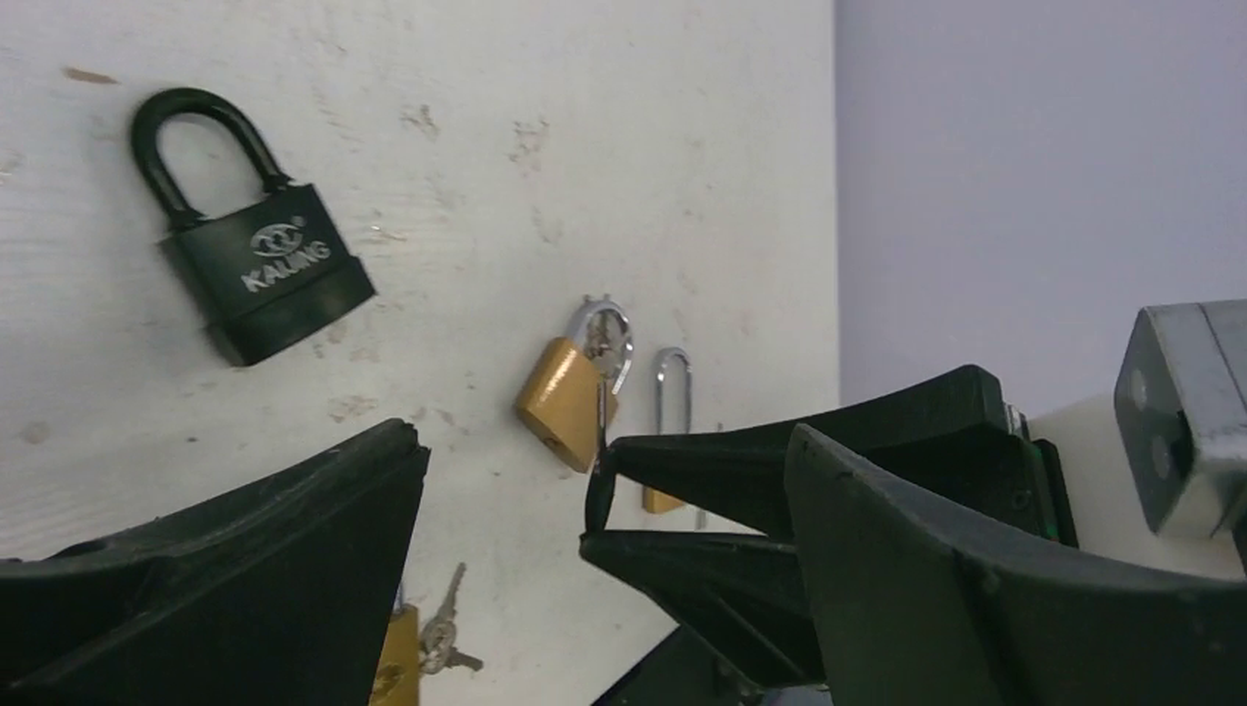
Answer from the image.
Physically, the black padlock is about 8.9 cm in length.
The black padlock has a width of 4.7 cm.
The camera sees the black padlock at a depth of 21.5 cm.
